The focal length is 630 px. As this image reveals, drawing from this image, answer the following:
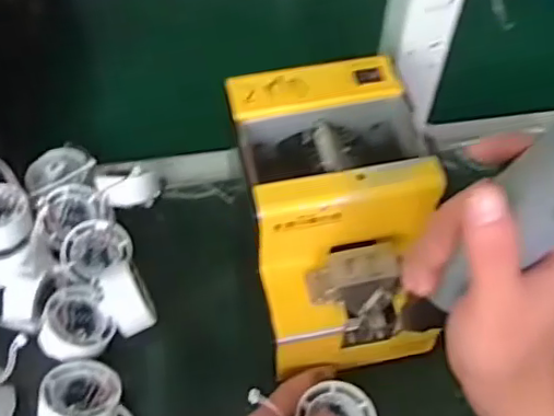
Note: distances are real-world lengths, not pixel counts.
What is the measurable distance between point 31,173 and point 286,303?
283mm

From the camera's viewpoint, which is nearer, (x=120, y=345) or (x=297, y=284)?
(x=297, y=284)

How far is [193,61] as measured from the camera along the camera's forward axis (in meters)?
0.738

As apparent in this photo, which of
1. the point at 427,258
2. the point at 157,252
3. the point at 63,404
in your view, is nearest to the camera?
the point at 427,258

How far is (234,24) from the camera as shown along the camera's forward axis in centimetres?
74.1

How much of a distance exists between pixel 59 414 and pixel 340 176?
24.4cm

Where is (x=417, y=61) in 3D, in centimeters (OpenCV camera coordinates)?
(11.2, -11.6, 50.5)

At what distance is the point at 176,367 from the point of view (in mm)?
496

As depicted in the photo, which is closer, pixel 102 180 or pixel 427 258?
pixel 427 258

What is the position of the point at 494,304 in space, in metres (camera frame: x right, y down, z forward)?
(0.094, 0.042, 0.276)

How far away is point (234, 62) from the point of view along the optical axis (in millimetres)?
753

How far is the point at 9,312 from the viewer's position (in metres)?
0.468

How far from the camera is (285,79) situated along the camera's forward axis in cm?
45.2

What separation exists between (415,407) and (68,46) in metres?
0.610

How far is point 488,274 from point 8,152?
41.7cm

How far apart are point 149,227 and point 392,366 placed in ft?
0.774

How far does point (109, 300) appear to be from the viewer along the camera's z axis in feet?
1.514

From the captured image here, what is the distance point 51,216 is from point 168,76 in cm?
26.9

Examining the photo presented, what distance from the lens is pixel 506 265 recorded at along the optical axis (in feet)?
0.889

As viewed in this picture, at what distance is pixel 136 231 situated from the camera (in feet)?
1.781

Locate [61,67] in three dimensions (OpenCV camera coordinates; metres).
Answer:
(-0.266, -0.173, 0.775)

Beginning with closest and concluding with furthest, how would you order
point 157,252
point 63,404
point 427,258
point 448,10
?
point 427,258
point 63,404
point 448,10
point 157,252
